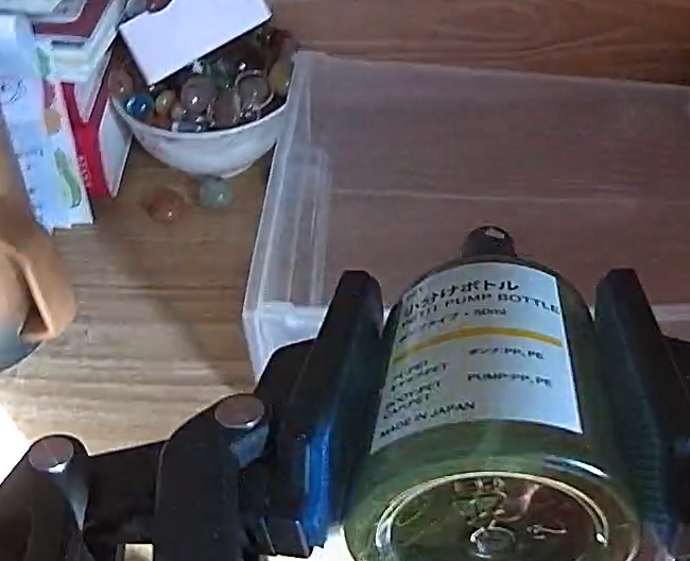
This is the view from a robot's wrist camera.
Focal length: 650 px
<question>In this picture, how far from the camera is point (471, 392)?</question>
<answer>87 mm</answer>
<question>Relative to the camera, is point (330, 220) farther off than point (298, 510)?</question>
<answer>yep</answer>
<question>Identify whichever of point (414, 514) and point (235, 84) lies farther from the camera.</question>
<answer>point (235, 84)</answer>
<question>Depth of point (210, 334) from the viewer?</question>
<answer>296 mm</answer>
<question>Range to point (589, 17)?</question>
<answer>386 mm</answer>
